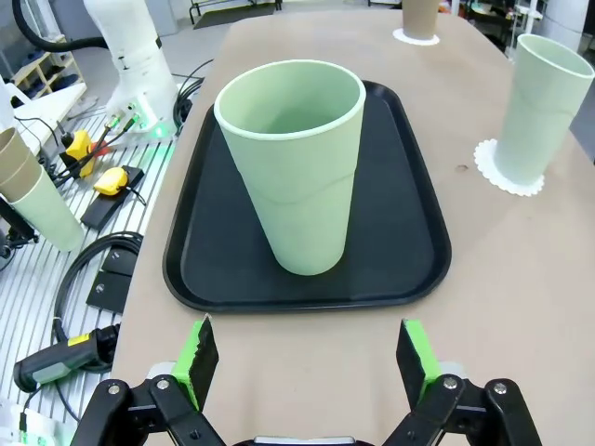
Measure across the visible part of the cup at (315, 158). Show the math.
Actual size ≈ 7.6 cm
Edge pixels: (246, 188), (359, 140)
Apparent size = sqrt((359 - 246)^2 + (188 - 140)^2) = 123 px
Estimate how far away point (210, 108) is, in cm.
44.2
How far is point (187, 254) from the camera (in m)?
0.317
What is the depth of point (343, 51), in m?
0.548
